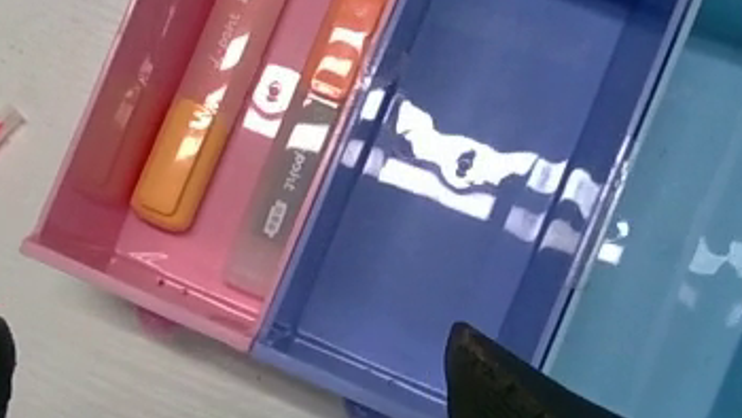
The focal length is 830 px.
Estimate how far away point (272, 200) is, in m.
0.29
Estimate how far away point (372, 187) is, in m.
0.30
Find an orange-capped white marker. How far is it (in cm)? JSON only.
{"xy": [308, 134], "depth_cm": 29.2}
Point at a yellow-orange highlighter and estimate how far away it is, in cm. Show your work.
Pixel: (215, 77)
Edges: (192, 63), (248, 88)
Apparent size = sqrt((248 - 192)^2 + (88 - 63)^2) = 61 px
True size: about 2.2 cm
Depth = focal length * true size / apparent size = 830 * 2.2 / 61 = 29.9 cm
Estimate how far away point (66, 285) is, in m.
0.32
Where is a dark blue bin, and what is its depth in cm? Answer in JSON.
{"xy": [516, 151], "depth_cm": 29.4}
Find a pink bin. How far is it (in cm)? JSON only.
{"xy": [138, 66], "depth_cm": 26.8}
